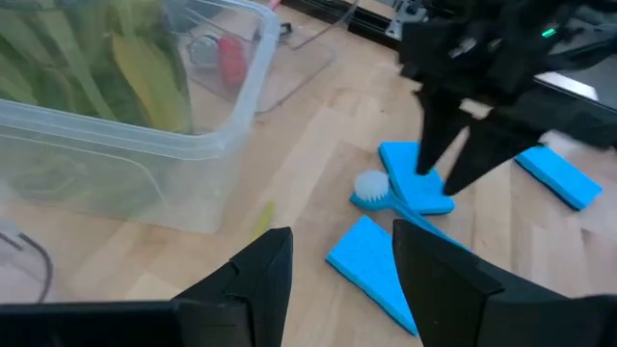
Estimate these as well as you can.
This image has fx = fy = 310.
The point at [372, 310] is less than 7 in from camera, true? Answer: no
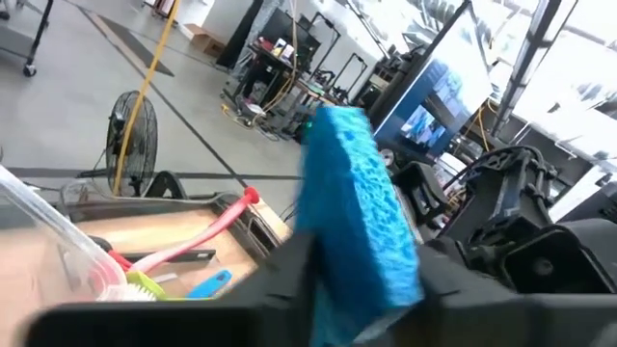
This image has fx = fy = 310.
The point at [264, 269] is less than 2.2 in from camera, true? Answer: no
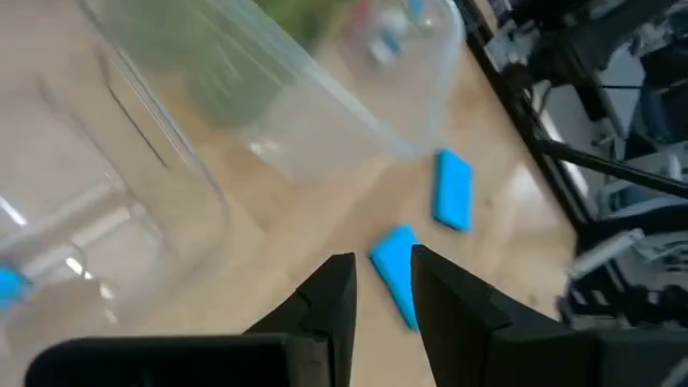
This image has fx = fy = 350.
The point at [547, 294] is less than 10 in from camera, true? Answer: no
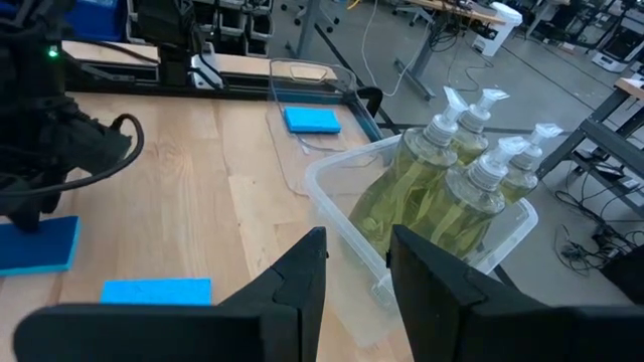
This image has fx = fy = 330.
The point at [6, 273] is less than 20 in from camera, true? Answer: yes
